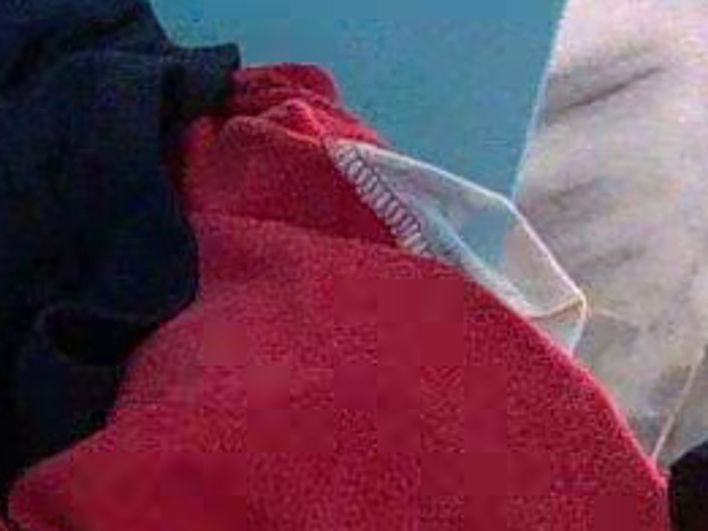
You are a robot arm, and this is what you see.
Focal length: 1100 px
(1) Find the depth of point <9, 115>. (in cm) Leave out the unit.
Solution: 25.3
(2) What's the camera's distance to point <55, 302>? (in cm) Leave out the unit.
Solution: 22.4
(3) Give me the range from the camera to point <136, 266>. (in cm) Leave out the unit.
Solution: 23.2
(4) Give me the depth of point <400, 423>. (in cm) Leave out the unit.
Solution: 17.6
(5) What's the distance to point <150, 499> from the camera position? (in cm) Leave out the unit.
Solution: 17.4
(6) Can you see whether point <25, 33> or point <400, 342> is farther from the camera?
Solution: point <25, 33>
